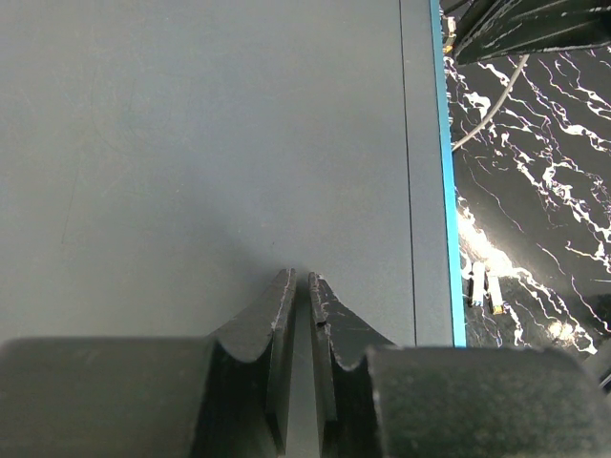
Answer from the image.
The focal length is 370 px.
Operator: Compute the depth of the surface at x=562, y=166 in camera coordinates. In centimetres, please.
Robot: approx. 51.6 centimetres
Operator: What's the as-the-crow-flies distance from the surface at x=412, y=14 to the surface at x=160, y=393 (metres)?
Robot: approx. 0.215 metres
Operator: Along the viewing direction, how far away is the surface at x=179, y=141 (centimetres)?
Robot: approx. 17.3 centimetres
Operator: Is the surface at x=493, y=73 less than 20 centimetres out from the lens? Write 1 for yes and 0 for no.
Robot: 0
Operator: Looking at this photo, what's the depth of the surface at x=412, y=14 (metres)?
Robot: approx. 0.192 metres
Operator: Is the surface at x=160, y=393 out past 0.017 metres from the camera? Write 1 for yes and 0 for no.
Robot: 1
